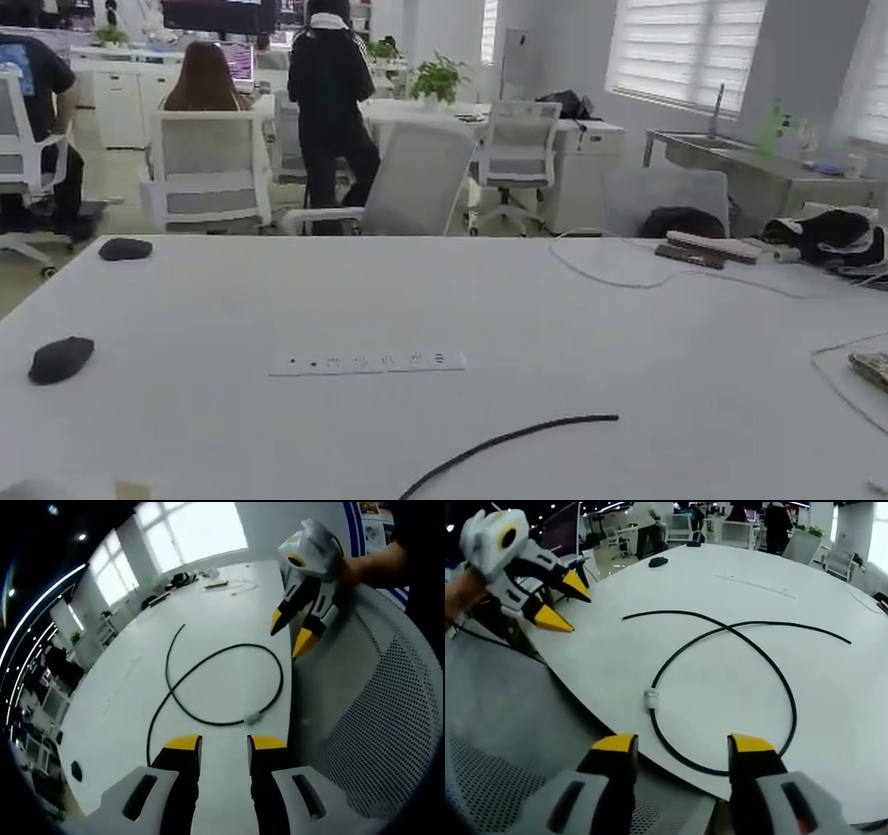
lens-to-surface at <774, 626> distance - 0.341 m
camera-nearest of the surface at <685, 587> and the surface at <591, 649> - The surface at <591, 649>
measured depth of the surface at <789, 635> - 0.317 m
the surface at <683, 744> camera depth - 0.218 m
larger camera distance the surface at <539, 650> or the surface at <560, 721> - The surface at <539, 650>
